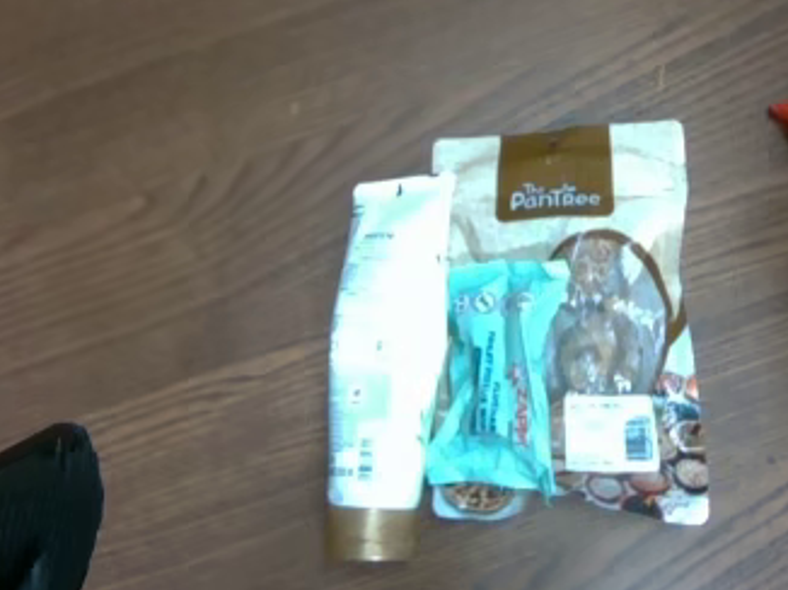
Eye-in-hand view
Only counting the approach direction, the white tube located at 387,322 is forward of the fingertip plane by 29.7 centimeters.
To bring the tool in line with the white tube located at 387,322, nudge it left.
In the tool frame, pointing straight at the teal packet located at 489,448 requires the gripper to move down.
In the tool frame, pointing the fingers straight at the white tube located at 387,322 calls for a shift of 6.4 centimeters to the left and 19.1 centimeters down.
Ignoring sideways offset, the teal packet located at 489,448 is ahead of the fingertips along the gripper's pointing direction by 24.7 centimeters.
